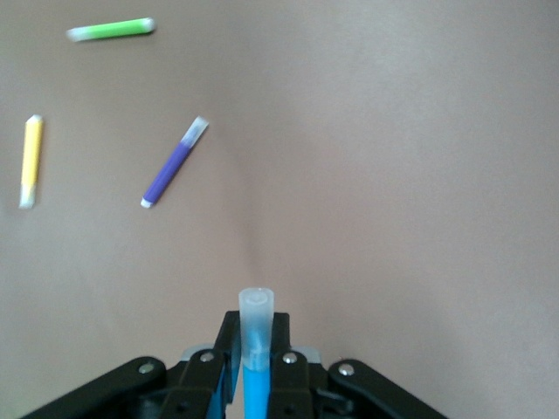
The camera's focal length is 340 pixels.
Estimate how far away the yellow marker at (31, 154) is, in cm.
51.2
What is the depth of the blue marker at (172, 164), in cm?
43.9
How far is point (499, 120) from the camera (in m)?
0.305
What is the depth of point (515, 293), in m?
0.305
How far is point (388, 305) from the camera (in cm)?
34.1
